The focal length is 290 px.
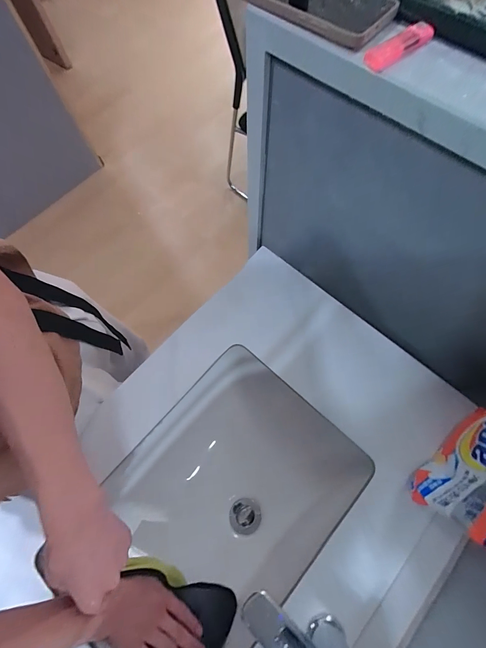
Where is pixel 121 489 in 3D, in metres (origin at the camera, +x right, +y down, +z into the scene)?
(-0.209, 0.285, 0.506)

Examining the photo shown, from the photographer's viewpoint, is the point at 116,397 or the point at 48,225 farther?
the point at 48,225

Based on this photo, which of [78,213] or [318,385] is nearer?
[318,385]

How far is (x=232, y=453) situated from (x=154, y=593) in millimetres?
230

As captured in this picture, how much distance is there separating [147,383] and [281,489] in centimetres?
32.6

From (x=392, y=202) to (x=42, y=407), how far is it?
1.845 feet

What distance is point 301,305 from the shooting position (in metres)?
0.524

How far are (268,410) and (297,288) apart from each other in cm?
23.8

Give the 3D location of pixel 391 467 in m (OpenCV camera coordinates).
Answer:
(0.223, 0.215, 0.443)

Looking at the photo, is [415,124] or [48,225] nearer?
[415,124]

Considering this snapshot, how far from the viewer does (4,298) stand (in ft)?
0.906

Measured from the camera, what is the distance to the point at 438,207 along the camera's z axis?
422 millimetres

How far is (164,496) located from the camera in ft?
1.770

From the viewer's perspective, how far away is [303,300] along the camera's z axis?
1.727 ft

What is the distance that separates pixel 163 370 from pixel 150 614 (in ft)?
1.172

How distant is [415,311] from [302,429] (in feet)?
1.068

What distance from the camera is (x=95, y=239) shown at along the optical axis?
1.535 metres

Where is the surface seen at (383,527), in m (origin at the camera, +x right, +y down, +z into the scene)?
(0.204, 0.294, 0.426)

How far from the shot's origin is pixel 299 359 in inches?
20.09

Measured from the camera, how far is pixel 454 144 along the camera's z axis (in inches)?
12.07

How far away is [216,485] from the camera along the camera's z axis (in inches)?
22.17

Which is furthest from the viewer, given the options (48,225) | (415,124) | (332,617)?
(48,225)

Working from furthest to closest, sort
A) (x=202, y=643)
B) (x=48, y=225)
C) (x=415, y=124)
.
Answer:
(x=48, y=225), (x=202, y=643), (x=415, y=124)
